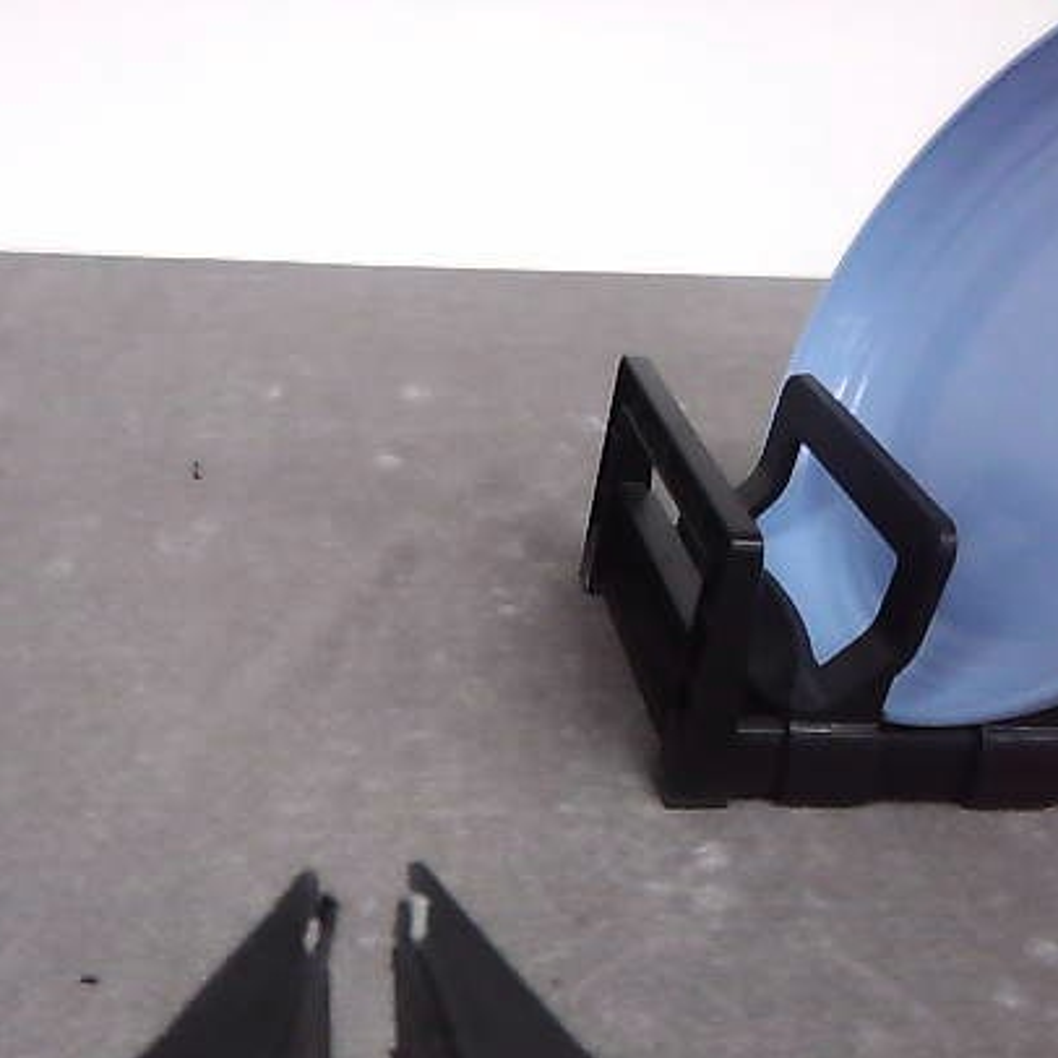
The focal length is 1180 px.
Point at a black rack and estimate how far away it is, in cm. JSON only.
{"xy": [757, 723], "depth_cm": 30.9}
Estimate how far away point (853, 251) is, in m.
0.393
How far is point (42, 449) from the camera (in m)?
0.478
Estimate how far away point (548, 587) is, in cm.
40.3
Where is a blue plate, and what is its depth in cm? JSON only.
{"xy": [988, 324], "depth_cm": 35.9}
